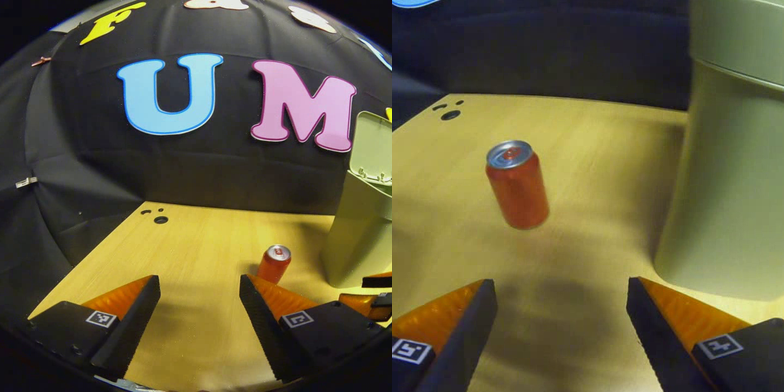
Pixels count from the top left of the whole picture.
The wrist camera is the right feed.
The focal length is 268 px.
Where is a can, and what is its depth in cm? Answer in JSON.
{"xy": [517, 184], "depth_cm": 28.6}
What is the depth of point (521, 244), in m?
0.319
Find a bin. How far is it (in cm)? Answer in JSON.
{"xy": [772, 182], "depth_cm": 11.8}
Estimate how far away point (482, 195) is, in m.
0.398
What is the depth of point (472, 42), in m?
0.525
